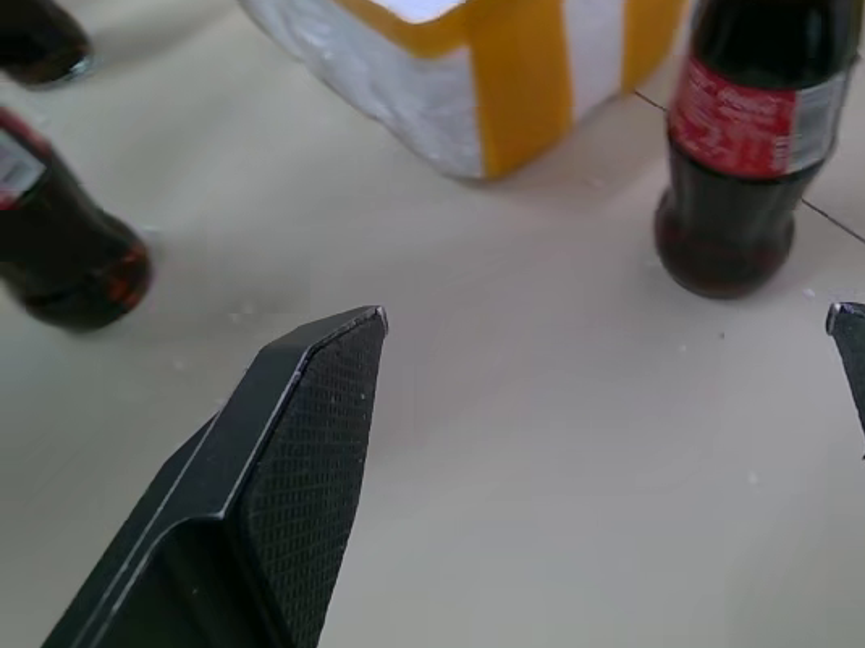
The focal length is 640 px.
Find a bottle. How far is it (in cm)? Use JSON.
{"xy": [778, 16], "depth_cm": 17.0}
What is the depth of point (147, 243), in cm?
32.0
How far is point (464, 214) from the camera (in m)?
0.312
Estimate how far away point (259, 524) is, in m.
0.060
